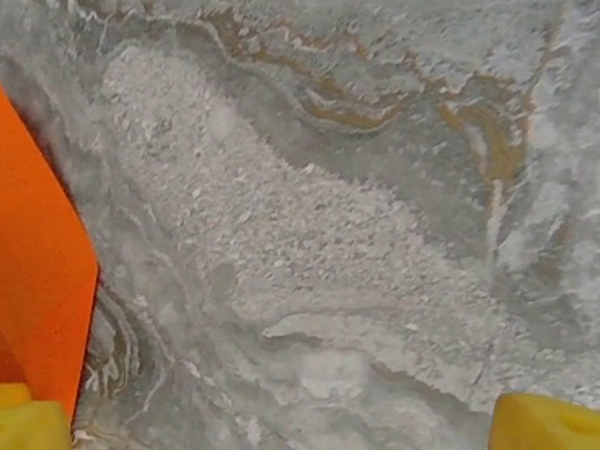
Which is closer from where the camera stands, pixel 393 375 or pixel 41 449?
pixel 41 449

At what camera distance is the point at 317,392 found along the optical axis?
20.4 centimetres

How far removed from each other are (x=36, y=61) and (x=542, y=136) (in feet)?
0.709

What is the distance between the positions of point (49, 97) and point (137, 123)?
0.184ft

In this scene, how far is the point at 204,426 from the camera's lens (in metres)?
0.227

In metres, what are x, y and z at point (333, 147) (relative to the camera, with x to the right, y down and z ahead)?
(0.010, -0.024, 0.200)

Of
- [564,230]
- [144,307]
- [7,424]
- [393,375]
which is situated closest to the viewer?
[7,424]

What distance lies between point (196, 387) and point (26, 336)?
88mm

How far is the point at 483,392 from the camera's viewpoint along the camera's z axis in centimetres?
17.7

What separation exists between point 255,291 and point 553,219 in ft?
0.318

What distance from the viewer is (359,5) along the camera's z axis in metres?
0.195

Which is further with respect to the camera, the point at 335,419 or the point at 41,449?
the point at 335,419

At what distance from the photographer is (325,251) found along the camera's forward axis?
0.202m

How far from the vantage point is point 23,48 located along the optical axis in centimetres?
28.0

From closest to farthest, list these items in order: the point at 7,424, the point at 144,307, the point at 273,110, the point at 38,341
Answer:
the point at 7,424, the point at 273,110, the point at 144,307, the point at 38,341

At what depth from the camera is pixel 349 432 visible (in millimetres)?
198

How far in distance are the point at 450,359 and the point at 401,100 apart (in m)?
0.076

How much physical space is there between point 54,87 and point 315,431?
0.179 m

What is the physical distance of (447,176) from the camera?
182 millimetres

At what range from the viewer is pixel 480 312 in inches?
6.99

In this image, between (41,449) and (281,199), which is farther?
(281,199)

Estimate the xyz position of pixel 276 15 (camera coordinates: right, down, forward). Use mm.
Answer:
(-8, -71, 211)

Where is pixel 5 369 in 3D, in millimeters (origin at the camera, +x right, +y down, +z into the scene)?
(-129, 63, 276)
